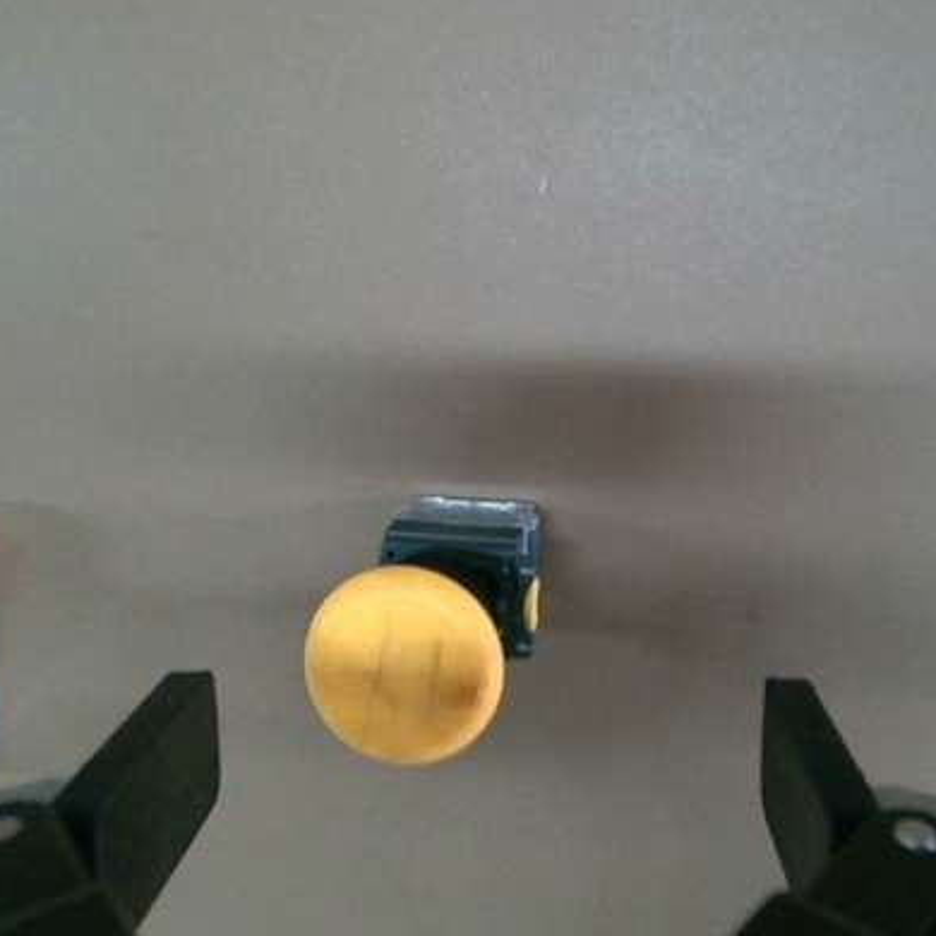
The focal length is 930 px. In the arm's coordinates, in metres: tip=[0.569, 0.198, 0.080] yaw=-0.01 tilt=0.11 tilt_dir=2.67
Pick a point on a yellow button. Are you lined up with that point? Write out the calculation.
Yellow button: at (402, 649)
Spot straight below the gripper: (510, 671)
Offset right in the image ≈ -0.020 m
Offset up in the image ≈ 0.006 m
Image right, in the arm's axes = (cos(yaw), sin(yaw)) = (cos(-0.01), sin(-0.01)) = (1.000, -0.010)
Image up, in the arm's axes = (-sin(yaw), cos(yaw)) = (0.010, 1.000)
Move = offset right * image right + offset up * image up = -0.020 * (1.000, -0.010) + 0.006 * (0.010, 1.000) = (-0.020, 0.006) m
New position = tip + move = (0.569, 0.198) + (-0.020, 0.006) = (0.549, 0.204) m
Distance to move = sqrt((-0.020)^2 + 0.006^2) = 0.021 m
Lined up (within 0.02 m)? 0.021 >= 0.02, so no
